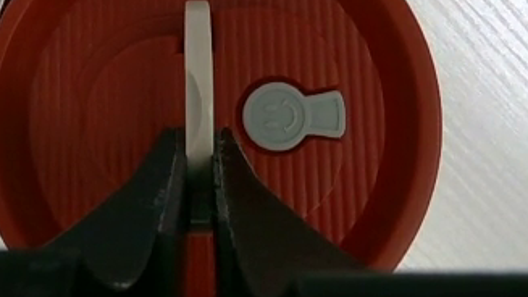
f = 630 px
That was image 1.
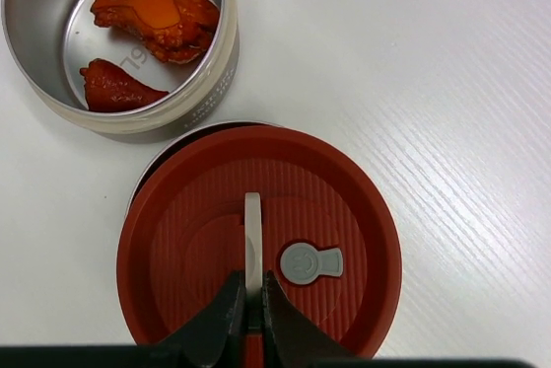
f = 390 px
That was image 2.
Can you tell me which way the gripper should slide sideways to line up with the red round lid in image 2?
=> Left.
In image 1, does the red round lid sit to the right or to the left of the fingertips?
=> Left.
